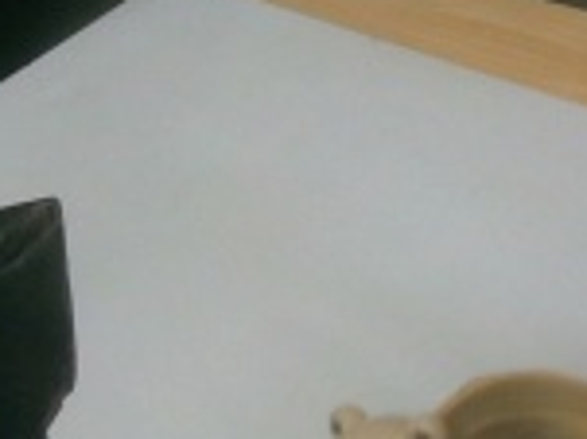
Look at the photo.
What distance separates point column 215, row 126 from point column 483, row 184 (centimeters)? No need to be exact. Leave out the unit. 16
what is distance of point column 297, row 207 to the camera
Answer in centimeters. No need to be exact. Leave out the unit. 39
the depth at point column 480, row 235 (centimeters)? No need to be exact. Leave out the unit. 35
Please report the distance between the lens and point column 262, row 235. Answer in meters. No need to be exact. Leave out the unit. 0.39
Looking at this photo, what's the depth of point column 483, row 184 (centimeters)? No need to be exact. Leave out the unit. 37
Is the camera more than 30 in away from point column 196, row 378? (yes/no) no
